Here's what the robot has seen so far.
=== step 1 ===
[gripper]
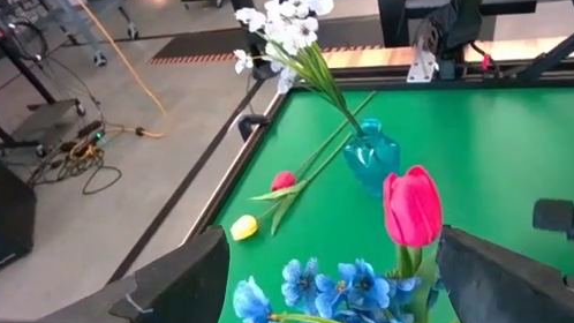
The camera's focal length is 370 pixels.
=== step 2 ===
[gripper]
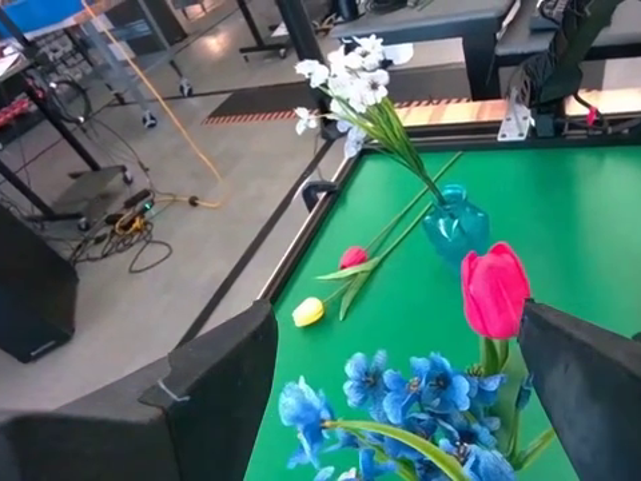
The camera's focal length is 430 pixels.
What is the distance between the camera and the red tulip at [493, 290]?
about 0.19m
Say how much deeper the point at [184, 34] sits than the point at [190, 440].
about 5.37m
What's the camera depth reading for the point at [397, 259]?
about 0.67m
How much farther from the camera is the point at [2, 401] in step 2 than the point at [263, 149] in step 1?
1.33m
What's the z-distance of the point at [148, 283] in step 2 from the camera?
about 2.39m
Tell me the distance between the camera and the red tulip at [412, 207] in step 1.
about 0.20m
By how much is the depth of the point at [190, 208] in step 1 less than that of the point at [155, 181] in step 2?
1.28m
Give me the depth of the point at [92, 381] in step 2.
about 1.99m
